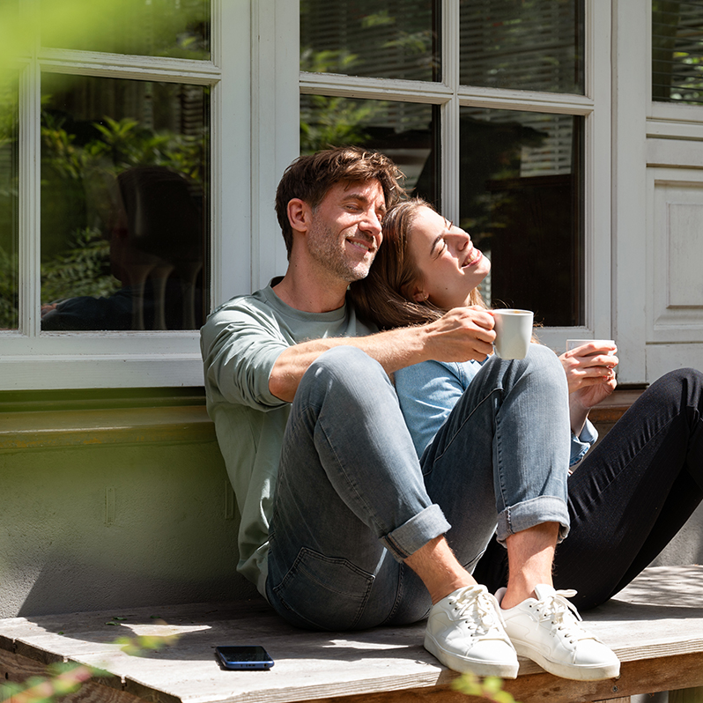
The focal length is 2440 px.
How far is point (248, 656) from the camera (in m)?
4.61
